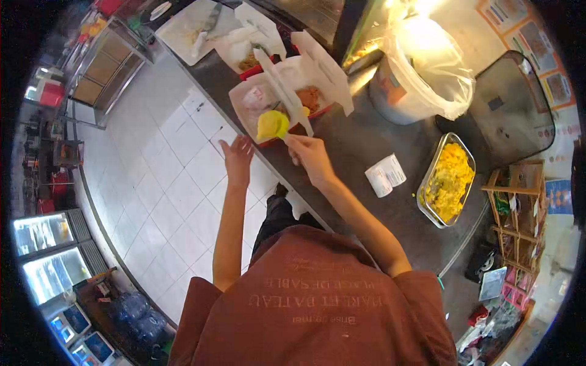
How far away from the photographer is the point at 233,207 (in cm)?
36.1

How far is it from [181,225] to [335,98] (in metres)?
1.24

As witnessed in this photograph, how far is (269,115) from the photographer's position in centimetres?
36.2

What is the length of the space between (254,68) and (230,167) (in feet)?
0.92

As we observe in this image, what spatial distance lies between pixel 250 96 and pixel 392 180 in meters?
0.44

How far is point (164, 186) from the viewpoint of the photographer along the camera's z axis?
3.630 ft

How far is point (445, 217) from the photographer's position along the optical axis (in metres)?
0.48

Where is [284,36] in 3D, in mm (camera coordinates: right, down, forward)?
(-39, -417, 417)

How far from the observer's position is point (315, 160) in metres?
0.34

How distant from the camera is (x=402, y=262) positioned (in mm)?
304

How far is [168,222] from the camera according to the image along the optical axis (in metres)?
1.09

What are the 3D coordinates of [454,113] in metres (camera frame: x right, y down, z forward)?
(0.345, -0.152, 0.286)

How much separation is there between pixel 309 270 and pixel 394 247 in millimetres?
180

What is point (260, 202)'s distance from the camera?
1206 millimetres

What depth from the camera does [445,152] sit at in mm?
485

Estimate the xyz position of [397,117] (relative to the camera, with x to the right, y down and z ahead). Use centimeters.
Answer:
(28.3, -18.7, 46.0)

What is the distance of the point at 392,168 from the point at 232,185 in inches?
15.88

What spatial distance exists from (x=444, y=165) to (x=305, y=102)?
0.48m
